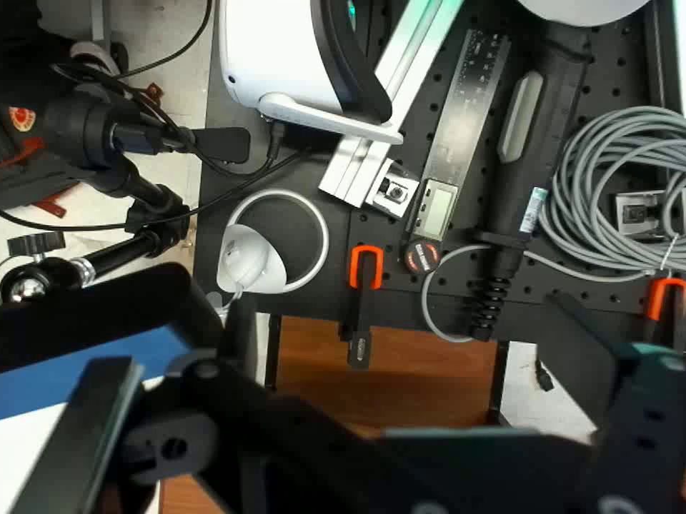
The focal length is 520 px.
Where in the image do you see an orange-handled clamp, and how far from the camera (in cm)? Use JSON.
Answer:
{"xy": [361, 313], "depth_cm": 46.9}

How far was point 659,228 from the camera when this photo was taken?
473 millimetres

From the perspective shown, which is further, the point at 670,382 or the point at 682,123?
the point at 682,123

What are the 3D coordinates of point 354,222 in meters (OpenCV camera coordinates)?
(0.010, -0.032, 0.485)

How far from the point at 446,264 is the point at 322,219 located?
0.12m

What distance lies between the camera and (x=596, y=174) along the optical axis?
48.0 centimetres

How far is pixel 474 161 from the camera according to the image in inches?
18.95

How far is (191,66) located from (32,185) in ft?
1.42

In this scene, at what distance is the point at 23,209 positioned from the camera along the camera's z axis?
118.1 cm

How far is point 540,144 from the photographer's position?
441mm

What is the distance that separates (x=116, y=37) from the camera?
1164 mm

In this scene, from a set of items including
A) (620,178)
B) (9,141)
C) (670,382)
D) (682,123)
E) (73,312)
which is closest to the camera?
(670,382)

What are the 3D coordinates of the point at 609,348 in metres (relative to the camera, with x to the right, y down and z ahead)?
(0.061, 0.021, 0.125)

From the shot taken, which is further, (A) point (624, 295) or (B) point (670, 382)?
(A) point (624, 295)

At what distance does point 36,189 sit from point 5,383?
1.04 m

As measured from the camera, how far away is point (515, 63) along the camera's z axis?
467mm

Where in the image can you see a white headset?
(294,54)

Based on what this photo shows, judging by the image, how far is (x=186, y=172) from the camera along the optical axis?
46.51 inches

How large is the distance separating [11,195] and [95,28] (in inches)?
15.83
